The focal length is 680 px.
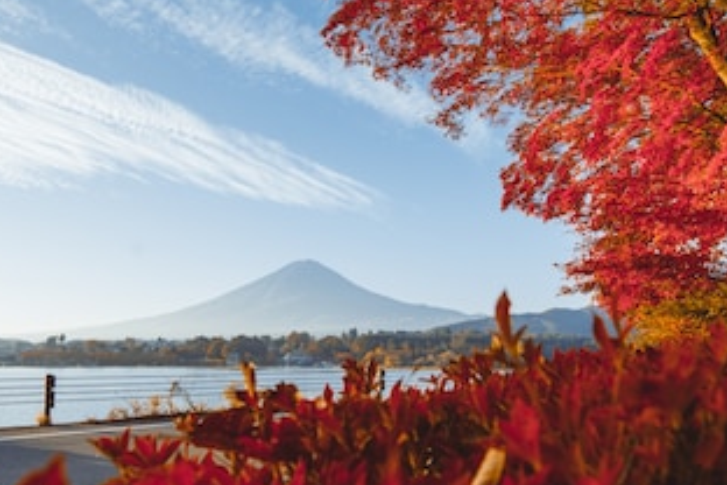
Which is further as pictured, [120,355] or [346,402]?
[120,355]

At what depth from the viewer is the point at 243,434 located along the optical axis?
53.7 inches

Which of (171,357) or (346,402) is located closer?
(346,402)

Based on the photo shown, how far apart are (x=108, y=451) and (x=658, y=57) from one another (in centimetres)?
713

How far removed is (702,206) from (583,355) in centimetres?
506

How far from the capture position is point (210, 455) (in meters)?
1.07

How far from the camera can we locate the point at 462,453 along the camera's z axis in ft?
4.52

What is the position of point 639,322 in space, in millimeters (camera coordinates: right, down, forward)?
(3676, 1116, 9557)

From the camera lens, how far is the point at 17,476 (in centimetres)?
641

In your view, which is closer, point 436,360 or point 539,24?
point 436,360

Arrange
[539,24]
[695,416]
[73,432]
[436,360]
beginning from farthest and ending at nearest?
[73,432]
[539,24]
[436,360]
[695,416]

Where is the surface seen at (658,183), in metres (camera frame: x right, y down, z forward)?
(2.85, -0.56, 7.03)

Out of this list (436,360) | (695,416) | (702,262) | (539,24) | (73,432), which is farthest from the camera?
(73,432)

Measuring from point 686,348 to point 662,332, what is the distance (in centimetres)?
794

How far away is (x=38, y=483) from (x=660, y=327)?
930cm

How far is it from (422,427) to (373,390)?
18 cm

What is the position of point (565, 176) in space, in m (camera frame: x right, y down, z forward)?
(2.40, -0.78, 8.63)

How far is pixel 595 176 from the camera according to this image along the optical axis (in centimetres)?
765

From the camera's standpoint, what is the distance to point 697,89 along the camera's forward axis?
26.0 ft

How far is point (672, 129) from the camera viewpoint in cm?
793

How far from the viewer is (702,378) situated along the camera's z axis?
1.04 m

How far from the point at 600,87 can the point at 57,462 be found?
834 centimetres

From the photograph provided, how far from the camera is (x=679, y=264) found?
22.0 ft
